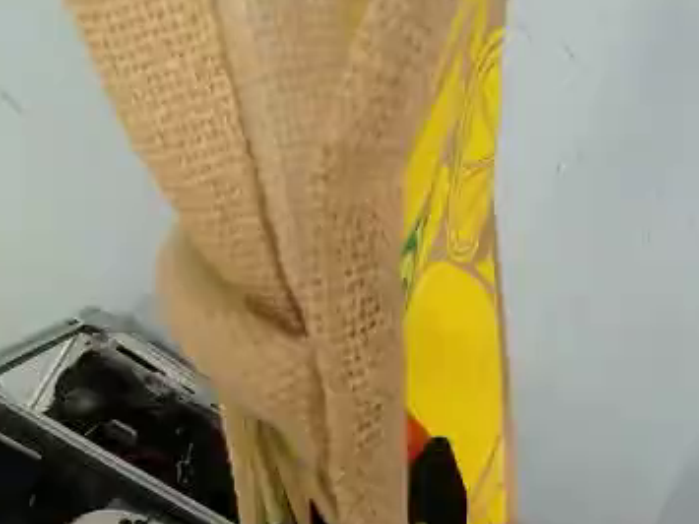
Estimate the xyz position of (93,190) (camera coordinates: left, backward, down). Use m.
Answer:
(0.379, -0.757, -0.101)

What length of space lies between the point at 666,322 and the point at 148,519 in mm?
821

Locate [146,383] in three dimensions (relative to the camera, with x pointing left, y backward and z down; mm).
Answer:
(302, -704, 183)

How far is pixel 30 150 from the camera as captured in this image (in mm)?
751

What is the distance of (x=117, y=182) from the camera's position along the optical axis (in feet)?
2.475

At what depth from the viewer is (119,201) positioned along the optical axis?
2.490 feet

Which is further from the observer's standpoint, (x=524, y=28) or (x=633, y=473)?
(x=633, y=473)

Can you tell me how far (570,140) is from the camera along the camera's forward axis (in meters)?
0.725

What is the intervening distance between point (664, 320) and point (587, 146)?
32.4 cm

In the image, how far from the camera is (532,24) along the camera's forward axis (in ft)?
2.312

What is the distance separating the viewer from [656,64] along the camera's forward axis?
2.311 ft

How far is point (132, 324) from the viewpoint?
790 mm

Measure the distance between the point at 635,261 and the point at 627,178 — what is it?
13.3cm

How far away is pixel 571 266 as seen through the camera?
751 millimetres

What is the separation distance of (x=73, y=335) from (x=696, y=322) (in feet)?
3.209

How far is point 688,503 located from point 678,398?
239mm

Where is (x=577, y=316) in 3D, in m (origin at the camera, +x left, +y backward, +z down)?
(-0.386, -0.762, 0.091)

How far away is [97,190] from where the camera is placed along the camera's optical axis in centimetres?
75.7

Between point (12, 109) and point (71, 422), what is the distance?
1.482ft
